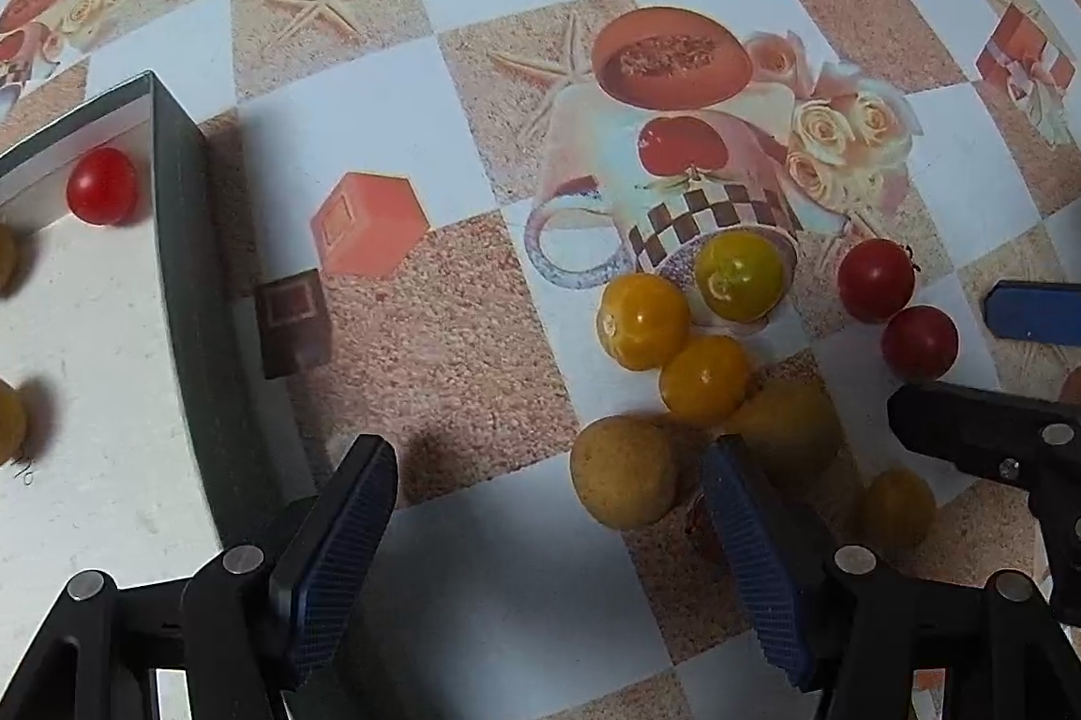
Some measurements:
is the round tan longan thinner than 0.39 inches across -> no
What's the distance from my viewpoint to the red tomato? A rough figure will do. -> It's roughly 5 inches from the lens.
